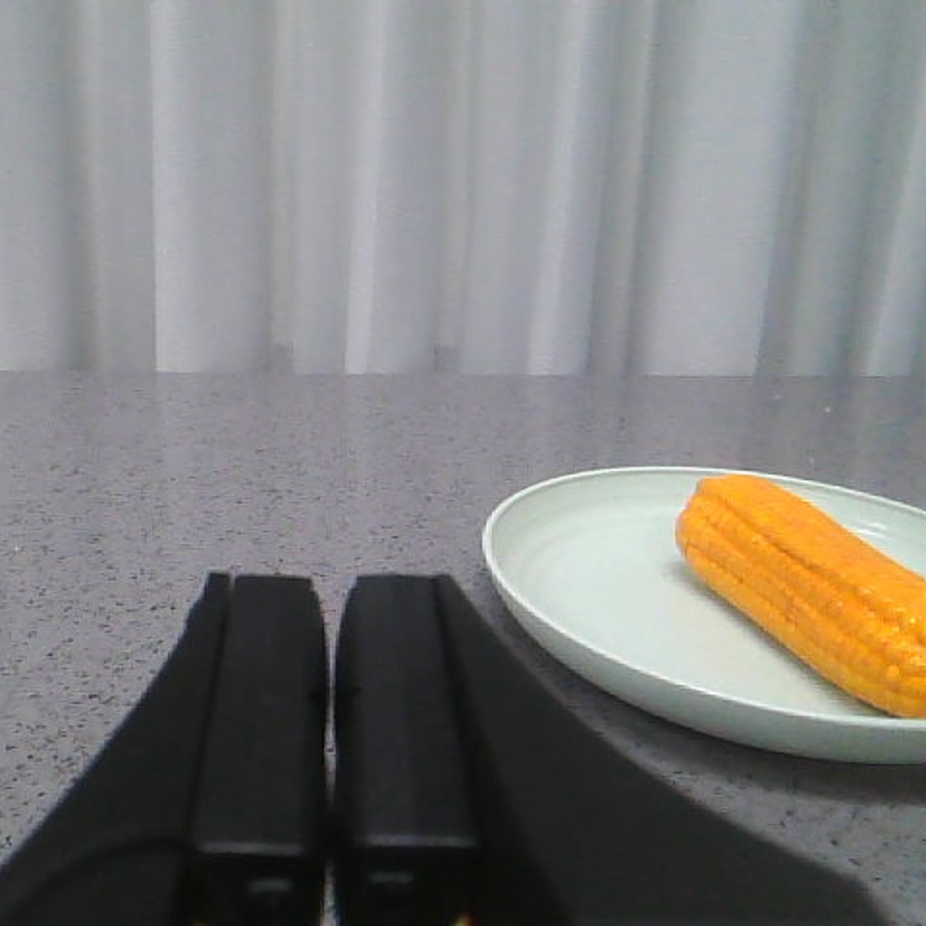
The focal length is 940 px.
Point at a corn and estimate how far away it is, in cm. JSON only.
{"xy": [844, 606], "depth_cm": 29.6}
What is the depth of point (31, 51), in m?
0.66
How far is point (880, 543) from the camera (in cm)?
39.4
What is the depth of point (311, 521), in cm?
44.5
